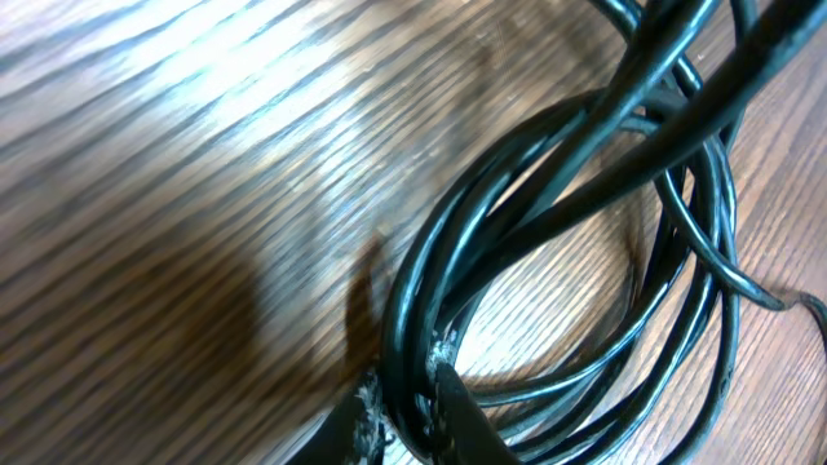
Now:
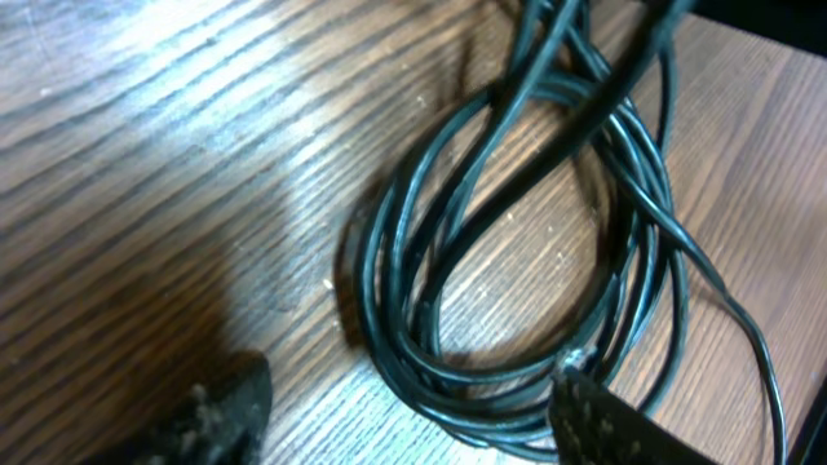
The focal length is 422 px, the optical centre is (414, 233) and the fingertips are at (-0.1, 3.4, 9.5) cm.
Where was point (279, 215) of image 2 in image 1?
[337, 153]
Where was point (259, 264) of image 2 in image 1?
[316, 205]
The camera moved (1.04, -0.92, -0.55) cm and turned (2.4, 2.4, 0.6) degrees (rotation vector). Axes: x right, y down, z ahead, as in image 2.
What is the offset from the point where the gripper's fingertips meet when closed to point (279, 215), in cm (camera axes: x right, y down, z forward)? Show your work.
Match in image 1: (337, 153)
Lens distortion: small
Corrected for the turn = (337, 153) rotated by (-2.4, -2.4, -0.6) degrees = (318, 171)
Parallax in y = 171 − 215 = -44 px
Pixels from centre = 171 − 233 = -62 px
Depth = (focal length × move down − pixels from centre × move ahead) / parallax = (422 × (-0.92) − (-62) × (-0.55)) / (-44) = (-388.24 − 34.1) / (-44) = -422.34 / (-44) = 9.6 cm
Right of the camera = (x − centre x) × depth / focal length = (279 − 414) × 9.6 / 422 = -3.1 cm
Down from the camera = (y − centre y) × depth / focal length = (215 − 233) × 9.6 / 422 = -0.4 cm
Offset = (right, down, depth) − fingertips = (-3.1, -0.4, 9.6) − (-0.1, 3.4, 9.5) = (-3.0, -3.8, 0.1) cm
Between the fingers? no
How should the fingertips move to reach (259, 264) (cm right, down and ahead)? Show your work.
Match in image 1: (316, 205)
Lens distortion: small
Corrected for the turn = (316, 205) rotated by (-2.4, -2.4, -0.6) degrees = (297, 224)
Parallax in y = 224 − 264 = -40 px
Pixels from centre = 224 − 233 = -9 px
Depth = (focal length × move down − pixels from centre × move ahead) / parallax = (422 × (-0.92) − (-9) × (-0.55)) / (-40) = (-388.24 − 4.95) / (-40) = -393.19 / (-40) = 9.8 cm
Right of the camera = (x − centre x) × depth / focal length = (259 − 414) × 9.8 / 422 = -3.6 cm
Down from the camera = (y − centre y) × depth / focal length = (264 − 233) × 9.8 / 422 = 0.7 cm
Offset = (right, down, depth) − fingertips = (-3.6, 0.7, 9.8) − (-0.1, 3.4, 9.5) = (-3.5, -2.7, 0.3) cm
Between the fingers? no
